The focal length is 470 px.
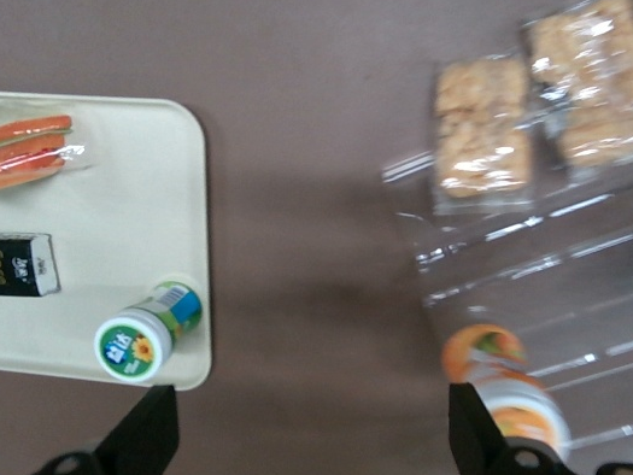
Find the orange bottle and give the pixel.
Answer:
(504, 387)

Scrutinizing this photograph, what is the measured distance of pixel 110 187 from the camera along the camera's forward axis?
41.7cm

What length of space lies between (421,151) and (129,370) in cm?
28.4

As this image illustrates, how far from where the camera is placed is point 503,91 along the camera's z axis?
0.310 metres

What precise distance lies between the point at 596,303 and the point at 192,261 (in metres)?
0.348

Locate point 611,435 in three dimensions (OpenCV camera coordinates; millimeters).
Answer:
(265, 178, 400)

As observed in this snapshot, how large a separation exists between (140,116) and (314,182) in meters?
0.156

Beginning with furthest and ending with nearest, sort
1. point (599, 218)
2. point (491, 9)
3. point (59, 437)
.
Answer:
point (59, 437) → point (599, 218) → point (491, 9)

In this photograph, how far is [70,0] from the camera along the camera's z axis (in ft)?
1.249

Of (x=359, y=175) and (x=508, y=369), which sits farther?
(x=359, y=175)

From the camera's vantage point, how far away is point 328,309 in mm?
414

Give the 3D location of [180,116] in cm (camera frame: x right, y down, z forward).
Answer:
(-11.2, -10.0, 38.8)

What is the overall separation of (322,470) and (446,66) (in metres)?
0.391

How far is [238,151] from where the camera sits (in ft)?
1.280

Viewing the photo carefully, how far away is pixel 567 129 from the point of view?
302mm

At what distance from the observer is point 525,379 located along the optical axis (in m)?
0.238

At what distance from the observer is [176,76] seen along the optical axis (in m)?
0.382

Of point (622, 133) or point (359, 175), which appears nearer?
point (622, 133)
